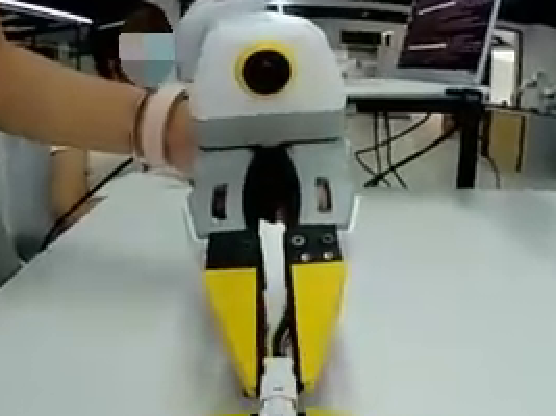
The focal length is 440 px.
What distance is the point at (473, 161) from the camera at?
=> 72.7 cm
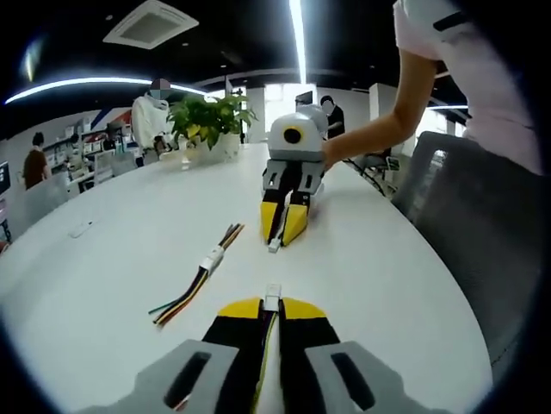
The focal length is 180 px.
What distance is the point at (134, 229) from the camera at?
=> 21.7 cm
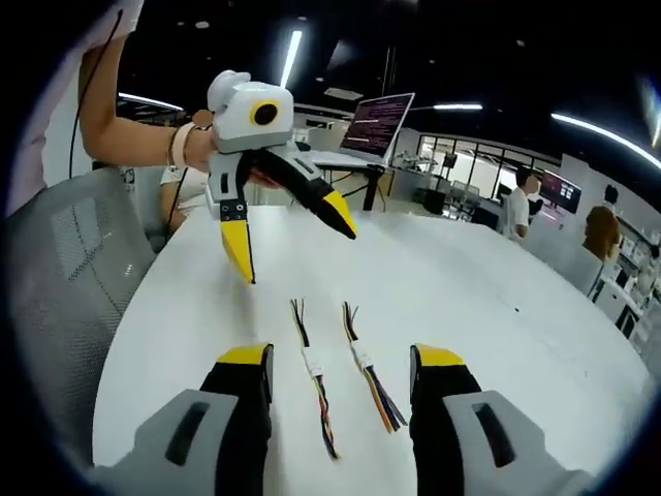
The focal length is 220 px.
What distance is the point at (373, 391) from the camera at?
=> 15.9 cm
